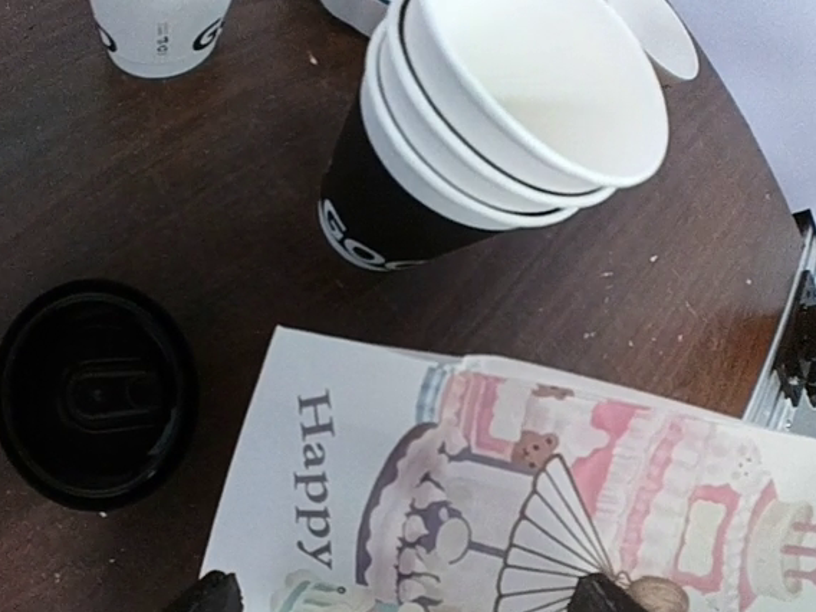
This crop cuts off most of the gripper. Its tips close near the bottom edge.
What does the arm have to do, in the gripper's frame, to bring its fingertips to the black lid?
Left 129mm / up 11mm / forward 89mm.
